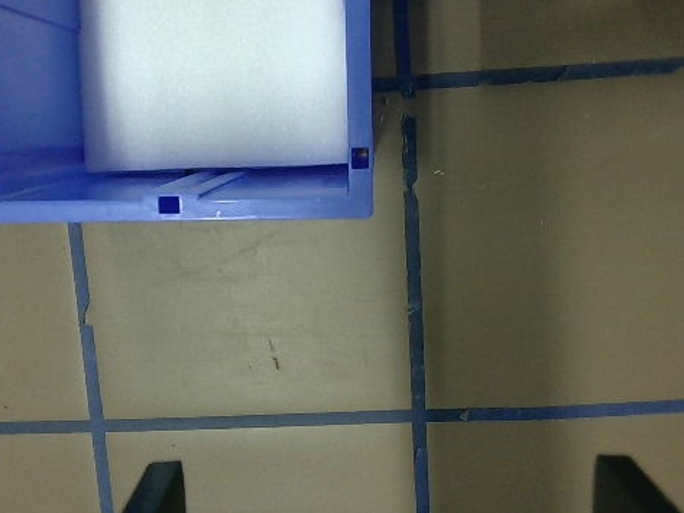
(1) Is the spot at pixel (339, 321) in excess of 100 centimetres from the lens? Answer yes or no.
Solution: No
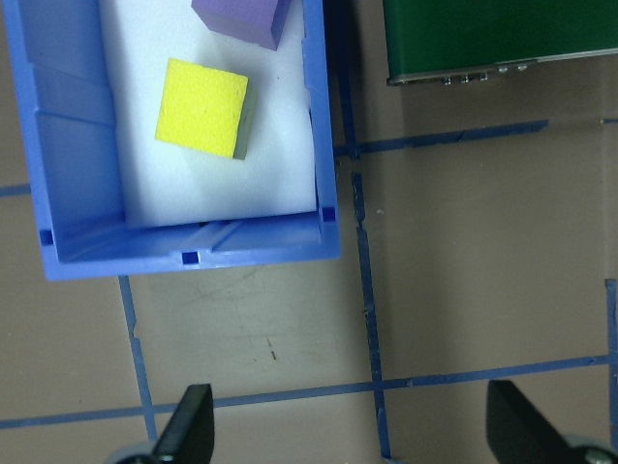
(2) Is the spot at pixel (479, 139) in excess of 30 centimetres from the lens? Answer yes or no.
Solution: Yes
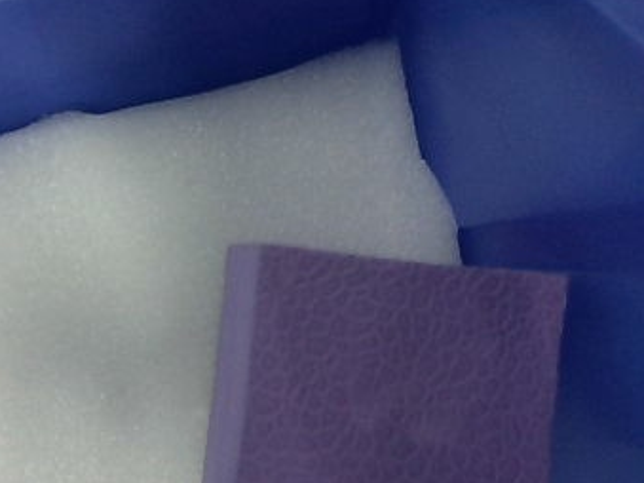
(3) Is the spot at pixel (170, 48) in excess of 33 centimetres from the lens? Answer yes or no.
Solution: No
